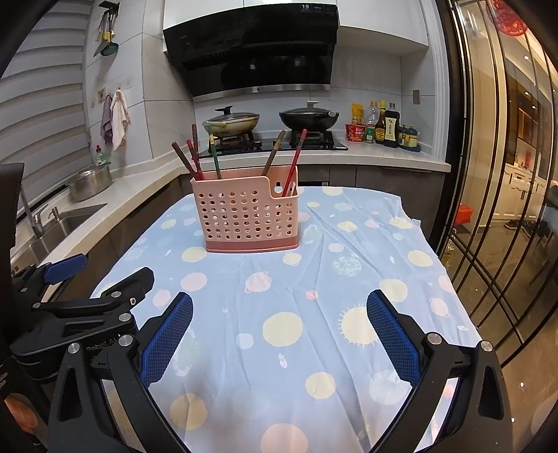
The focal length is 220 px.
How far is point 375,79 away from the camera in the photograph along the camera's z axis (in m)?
1.071

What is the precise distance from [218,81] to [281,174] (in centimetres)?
113.6

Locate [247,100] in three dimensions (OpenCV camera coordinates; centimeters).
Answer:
(-21.8, -88.0, 121.0)

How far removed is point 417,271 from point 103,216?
794 millimetres

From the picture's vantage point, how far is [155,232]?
48.9cm

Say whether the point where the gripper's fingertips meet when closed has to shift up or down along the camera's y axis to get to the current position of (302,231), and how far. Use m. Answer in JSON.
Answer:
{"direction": "up", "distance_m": 0.042}

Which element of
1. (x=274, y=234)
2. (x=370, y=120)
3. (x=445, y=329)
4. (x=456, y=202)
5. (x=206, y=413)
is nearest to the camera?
(x=206, y=413)

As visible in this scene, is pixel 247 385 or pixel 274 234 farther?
pixel 274 234

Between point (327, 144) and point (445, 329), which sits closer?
point (445, 329)

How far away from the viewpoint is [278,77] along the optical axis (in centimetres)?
105.4

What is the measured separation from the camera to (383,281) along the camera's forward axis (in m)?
0.321

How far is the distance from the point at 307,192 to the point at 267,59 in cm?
94.3

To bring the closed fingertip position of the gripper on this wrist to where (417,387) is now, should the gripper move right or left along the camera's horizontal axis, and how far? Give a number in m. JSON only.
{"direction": "right", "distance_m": 0.038}

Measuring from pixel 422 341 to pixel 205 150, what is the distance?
1371 millimetres

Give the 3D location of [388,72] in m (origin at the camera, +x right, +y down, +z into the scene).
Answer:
(0.740, -1.107, 1.027)

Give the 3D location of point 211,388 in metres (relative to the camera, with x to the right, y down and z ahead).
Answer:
(-0.078, 0.175, 0.191)

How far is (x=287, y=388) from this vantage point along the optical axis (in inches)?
7.64

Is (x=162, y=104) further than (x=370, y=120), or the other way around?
(x=370, y=120)

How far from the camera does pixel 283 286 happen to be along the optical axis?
1.083ft

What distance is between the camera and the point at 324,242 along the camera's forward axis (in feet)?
1.389

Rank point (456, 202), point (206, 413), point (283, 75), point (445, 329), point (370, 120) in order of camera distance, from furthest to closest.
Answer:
1. point (370, 120)
2. point (283, 75)
3. point (456, 202)
4. point (445, 329)
5. point (206, 413)

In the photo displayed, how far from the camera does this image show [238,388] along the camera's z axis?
0.194m

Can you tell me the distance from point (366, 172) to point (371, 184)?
6.6 centimetres

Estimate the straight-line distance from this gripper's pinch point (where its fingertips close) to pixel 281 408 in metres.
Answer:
0.152

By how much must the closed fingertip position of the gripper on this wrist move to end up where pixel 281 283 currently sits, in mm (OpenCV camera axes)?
(0, 41, 208)

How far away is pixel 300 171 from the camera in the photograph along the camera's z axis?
35.20 inches

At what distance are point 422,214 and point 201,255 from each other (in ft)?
3.527
